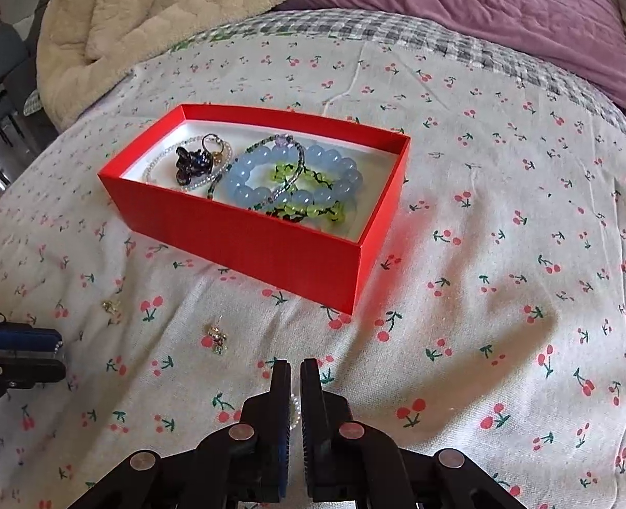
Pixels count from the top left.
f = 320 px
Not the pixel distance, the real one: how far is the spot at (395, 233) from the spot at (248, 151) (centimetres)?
10.4 centimetres
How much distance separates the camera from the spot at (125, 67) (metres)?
0.442 metres
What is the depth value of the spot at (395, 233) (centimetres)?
19.6 centimetres
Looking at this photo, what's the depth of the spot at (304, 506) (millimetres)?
104 millimetres
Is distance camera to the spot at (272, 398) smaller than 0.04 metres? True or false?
false
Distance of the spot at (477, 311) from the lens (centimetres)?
15.3 centimetres
